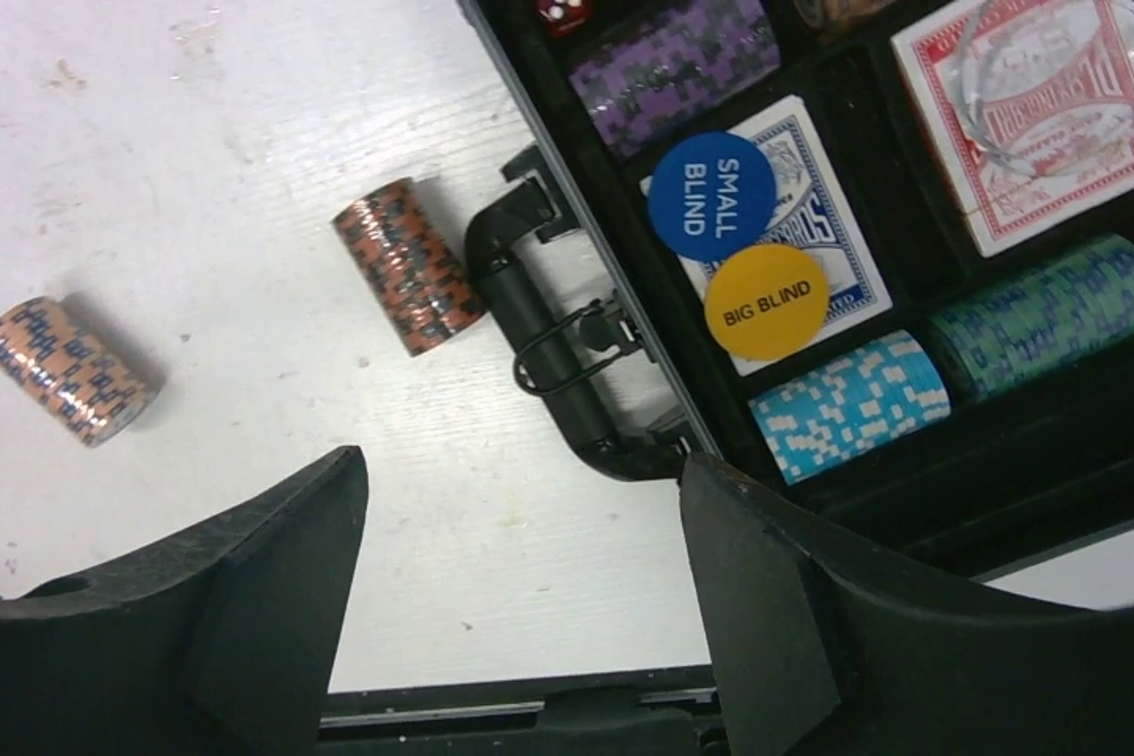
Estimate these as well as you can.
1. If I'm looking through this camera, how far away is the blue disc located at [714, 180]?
26.0 cm
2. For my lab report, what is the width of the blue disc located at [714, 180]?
4.8 cm
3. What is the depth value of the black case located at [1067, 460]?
28.0 cm
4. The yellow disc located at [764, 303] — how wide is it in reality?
4.8 cm
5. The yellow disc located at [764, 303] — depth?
27.1 cm
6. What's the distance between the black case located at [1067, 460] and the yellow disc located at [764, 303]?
14.5 cm
